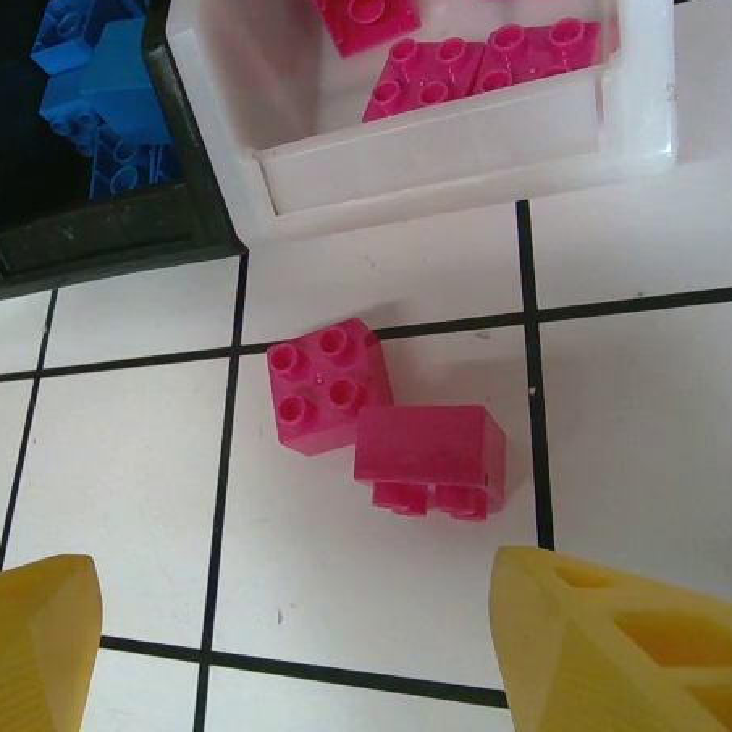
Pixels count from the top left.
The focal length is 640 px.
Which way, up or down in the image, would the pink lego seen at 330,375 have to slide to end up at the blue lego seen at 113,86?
Up.
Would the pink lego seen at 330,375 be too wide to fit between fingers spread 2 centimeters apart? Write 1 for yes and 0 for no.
1
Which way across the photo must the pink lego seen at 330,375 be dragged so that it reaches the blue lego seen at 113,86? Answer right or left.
Left.
